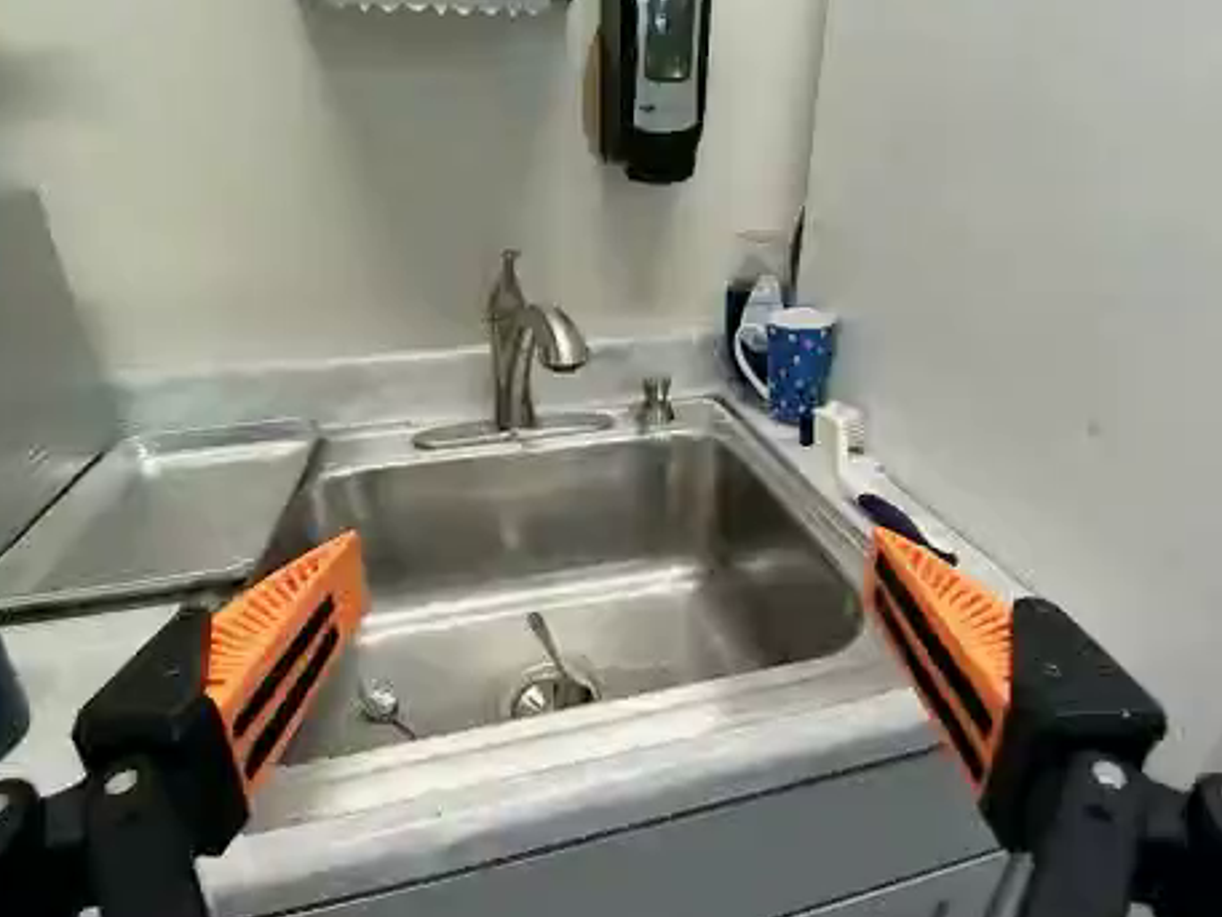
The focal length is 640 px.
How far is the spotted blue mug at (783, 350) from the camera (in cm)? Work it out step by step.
Real size ≈ 13.9 cm
Edge pixels: (771, 411), (792, 309)
Size in pixels = √((792 - 771)² + (411 - 309)²) = 104 px
Depth = focal length · real size / size in pixels = 640 · 13.9 / 104 = 85.5 cm
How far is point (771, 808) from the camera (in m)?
0.456
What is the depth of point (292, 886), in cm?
36.5
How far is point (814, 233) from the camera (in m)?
0.869
